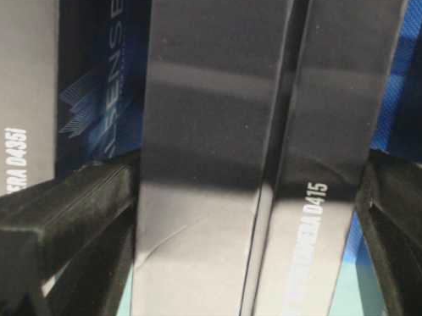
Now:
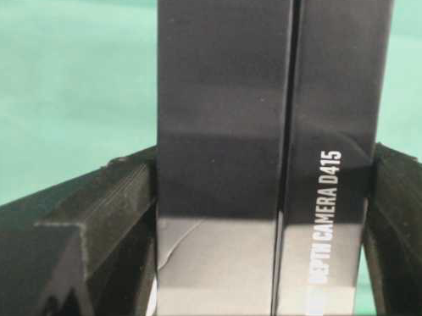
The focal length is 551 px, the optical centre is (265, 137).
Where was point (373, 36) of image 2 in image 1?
moved
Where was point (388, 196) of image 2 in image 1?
on the gripper
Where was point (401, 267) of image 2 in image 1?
on the gripper
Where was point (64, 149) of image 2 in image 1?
out of view
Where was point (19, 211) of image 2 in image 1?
on the gripper
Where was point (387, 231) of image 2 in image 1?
on the gripper
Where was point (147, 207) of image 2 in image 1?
on the gripper
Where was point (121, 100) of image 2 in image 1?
out of view
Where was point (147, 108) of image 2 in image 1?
out of view
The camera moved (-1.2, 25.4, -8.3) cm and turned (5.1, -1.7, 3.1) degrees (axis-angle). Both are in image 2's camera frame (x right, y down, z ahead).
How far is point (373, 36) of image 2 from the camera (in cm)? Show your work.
Same point in image 1: it moved, so can't triangulate
Estimated depth ≈ 11.2 cm
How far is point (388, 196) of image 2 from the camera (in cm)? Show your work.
Same point in image 1: it moves with the camera, so can't triangulate
Estimated depth ≈ 12.3 cm
